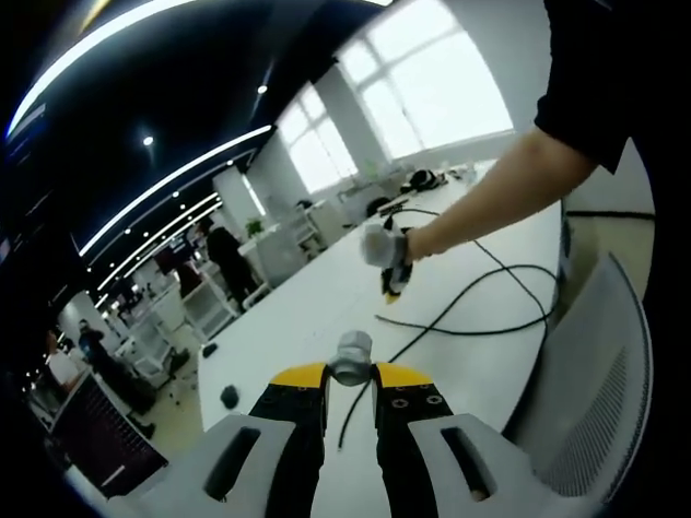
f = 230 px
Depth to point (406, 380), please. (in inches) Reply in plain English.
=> In this image, the depth of point (406, 380) is roughly 3.4 in.
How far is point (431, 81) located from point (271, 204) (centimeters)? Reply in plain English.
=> The 3D distance between point (431, 81) and point (271, 204) comes to 478.2 cm.
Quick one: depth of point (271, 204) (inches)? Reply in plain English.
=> From the lens, point (271, 204) is about 221.5 in away.
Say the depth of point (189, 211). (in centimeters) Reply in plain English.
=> Measured from the camera, point (189, 211) is 516.2 cm away.
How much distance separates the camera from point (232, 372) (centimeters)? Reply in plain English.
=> The camera sees point (232, 372) at a depth of 70.4 cm.
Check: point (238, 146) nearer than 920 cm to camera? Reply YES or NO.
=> YES
